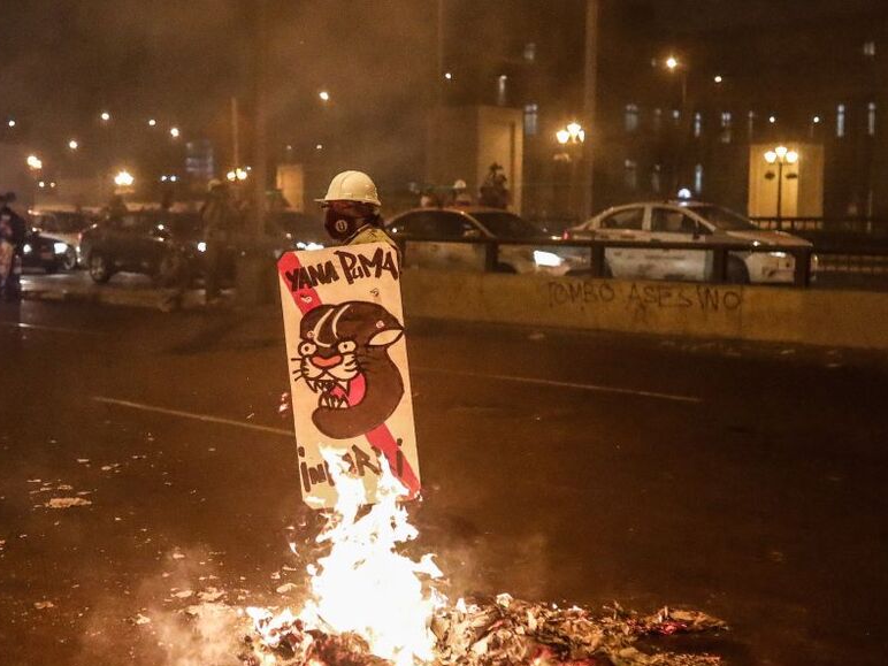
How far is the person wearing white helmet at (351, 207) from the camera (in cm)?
499.2
